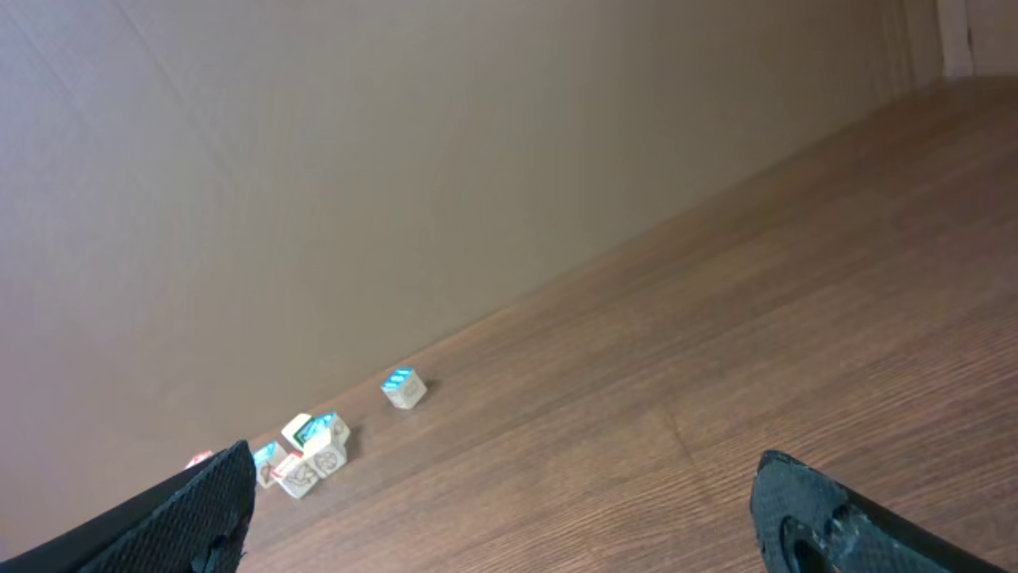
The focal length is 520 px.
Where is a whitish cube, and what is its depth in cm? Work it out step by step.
Location: (295, 476)
Edges: (281, 461), (309, 489)
Apparent size = √((309 − 281)² + (489 − 461)²) = 40 px
Actual size ≈ 3.9 cm
Depth = focal length × actual size / apparent size = 520 × 3.9 / 40 = 50.7 cm
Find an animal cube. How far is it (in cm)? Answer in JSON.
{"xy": [404, 389], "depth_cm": 53.5}
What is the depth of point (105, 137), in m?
0.54
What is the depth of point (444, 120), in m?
0.56
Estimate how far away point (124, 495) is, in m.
0.70
